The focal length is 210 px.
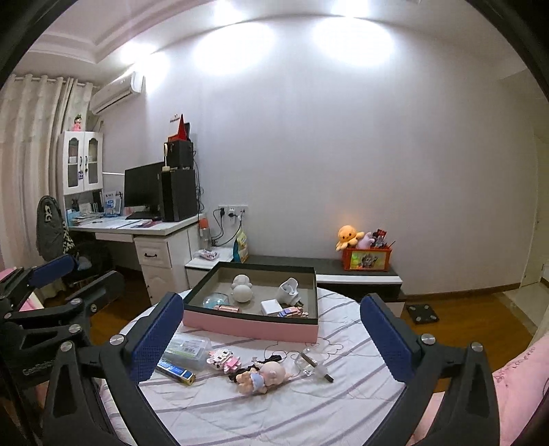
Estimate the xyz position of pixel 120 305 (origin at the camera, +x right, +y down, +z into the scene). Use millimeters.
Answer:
(-1320, 626, 1458)

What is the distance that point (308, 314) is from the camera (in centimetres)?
42.9

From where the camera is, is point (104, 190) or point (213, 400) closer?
point (213, 400)

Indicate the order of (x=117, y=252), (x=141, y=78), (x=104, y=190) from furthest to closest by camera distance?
(x=117, y=252)
(x=104, y=190)
(x=141, y=78)

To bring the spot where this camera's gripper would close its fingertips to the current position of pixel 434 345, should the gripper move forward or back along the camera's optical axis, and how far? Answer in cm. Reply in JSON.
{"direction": "back", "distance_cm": 7.5}

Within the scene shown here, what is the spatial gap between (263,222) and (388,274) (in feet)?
3.16

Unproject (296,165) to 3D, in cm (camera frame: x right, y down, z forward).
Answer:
(18.2, -48.3, 141.6)

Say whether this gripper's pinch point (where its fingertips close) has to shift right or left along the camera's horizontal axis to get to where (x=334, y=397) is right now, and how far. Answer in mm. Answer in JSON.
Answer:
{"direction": "right", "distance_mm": 91}

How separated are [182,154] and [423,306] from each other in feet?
7.31

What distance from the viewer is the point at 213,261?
140.3 centimetres

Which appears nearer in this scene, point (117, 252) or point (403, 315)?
point (403, 315)

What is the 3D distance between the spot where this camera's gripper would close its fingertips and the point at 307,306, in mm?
369

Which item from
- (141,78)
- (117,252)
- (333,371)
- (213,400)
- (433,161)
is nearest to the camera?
(213,400)

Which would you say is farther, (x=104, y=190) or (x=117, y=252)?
(x=117, y=252)

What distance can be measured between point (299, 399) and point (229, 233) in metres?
1.46

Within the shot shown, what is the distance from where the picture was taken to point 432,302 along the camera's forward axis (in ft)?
4.59

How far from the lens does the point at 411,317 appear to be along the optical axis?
1262mm

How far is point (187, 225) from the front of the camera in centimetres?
140.1

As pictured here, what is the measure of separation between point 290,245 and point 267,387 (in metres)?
1.33

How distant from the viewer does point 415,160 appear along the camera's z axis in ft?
4.03

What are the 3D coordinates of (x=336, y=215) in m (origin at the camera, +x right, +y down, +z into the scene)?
(0.470, -0.136, 1.448)

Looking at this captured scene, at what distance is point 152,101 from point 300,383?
88.81 inches

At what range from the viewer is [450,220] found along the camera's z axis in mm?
1258

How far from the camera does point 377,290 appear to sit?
1.16 meters

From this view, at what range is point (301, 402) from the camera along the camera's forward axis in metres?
0.22

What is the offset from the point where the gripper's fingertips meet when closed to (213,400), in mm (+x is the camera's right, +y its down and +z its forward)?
(-80, 197, 95)

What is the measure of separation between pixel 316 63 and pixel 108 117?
7.406 feet
